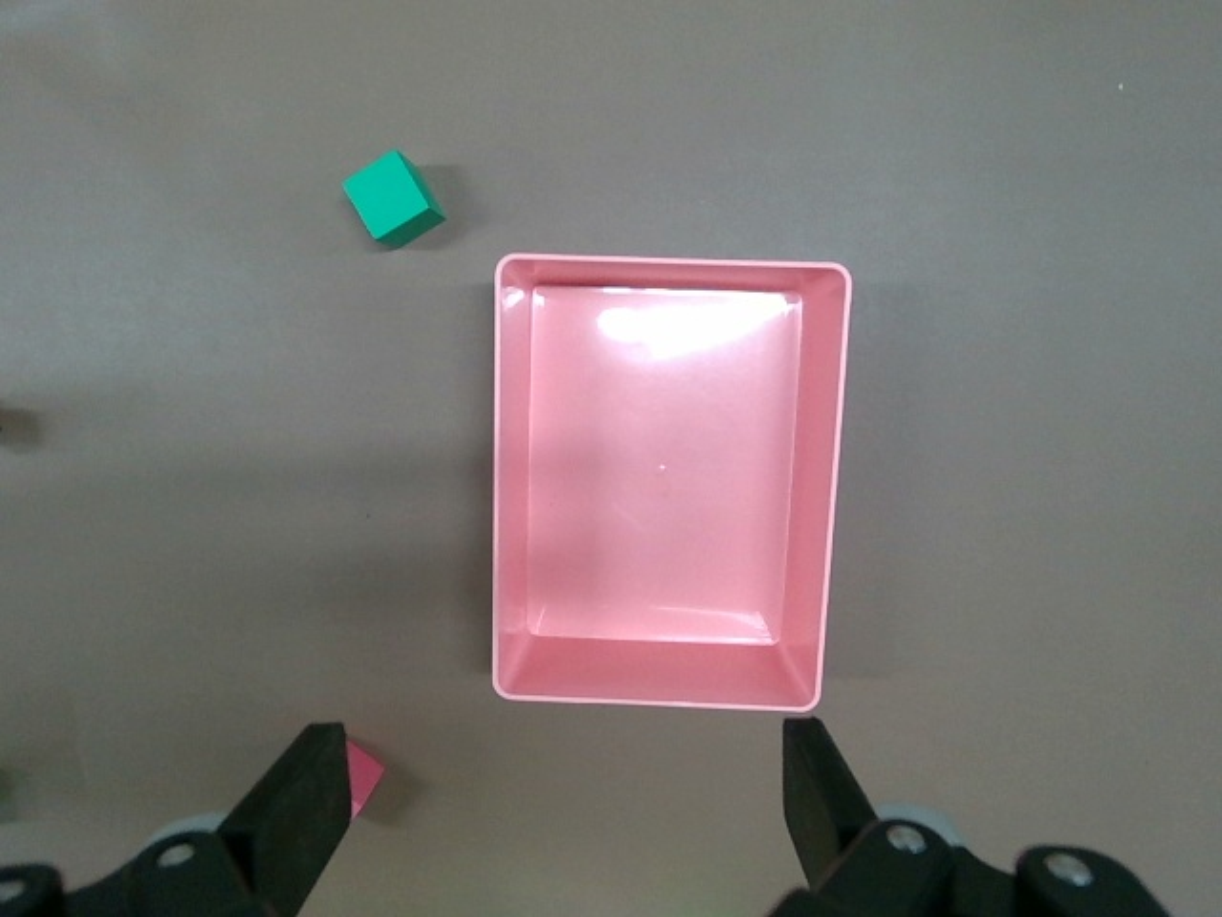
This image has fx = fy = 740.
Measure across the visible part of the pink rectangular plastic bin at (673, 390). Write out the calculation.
Actual span ≈ 32.7 cm
Edges: (661, 704), (674, 261)
Span in pixels = √((674 − 661)² + (704 − 261)²) = 443 px
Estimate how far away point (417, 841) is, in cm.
68.2
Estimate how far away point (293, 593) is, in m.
0.646
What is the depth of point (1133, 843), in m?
0.656
